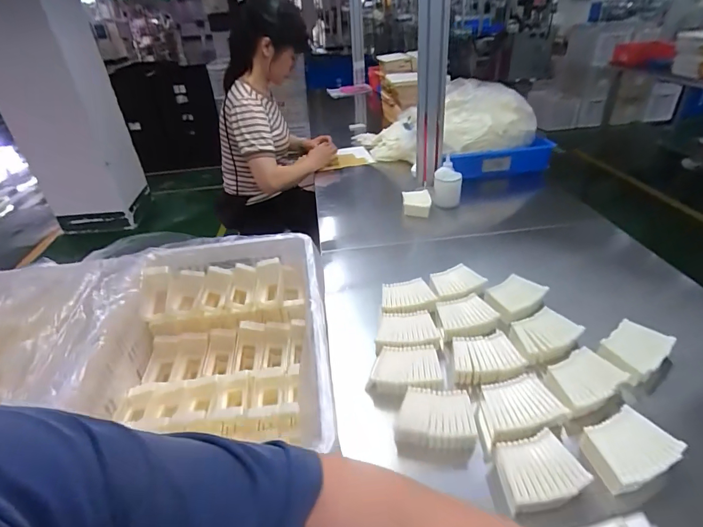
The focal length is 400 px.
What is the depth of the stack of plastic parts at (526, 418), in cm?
60.8
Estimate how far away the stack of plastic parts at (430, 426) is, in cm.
61.1
